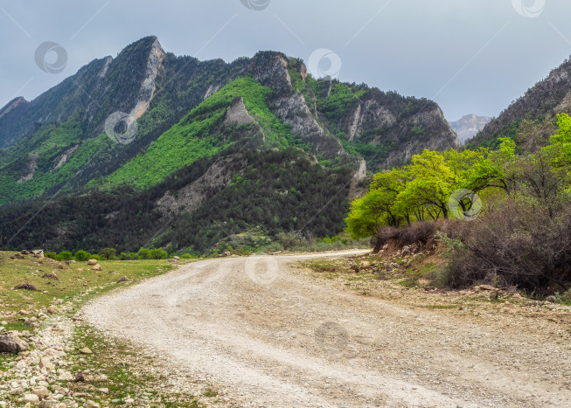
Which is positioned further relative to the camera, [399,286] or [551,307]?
[399,286]

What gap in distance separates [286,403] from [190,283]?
1526 cm

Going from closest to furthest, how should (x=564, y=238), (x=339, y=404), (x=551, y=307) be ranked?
(x=339, y=404), (x=551, y=307), (x=564, y=238)

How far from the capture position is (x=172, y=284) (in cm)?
1963

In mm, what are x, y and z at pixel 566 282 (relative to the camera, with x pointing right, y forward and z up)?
(9697, 12165, -2721)

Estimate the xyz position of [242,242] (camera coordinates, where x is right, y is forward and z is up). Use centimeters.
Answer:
(-804, 7219, -746)

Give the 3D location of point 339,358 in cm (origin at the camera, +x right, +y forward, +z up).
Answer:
(114, 763, -323)

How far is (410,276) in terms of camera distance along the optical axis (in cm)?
1881

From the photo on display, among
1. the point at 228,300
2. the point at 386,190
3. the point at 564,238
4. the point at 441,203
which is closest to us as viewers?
the point at 564,238

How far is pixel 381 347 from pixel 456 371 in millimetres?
2012

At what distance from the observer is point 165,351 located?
8.43m

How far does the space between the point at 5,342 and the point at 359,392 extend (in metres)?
6.74

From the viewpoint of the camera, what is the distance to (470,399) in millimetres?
5268

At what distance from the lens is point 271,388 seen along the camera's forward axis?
20.1 feet

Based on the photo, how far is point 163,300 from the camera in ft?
50.2

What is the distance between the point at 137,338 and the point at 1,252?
18036 mm

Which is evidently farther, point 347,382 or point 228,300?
point 228,300

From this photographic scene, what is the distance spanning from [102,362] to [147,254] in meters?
51.6

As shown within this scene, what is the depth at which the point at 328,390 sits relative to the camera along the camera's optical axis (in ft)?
19.5

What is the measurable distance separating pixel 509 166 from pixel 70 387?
24.8 meters

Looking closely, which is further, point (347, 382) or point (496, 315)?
point (496, 315)

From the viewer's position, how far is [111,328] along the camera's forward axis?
1056 cm

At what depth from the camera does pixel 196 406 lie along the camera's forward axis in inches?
214
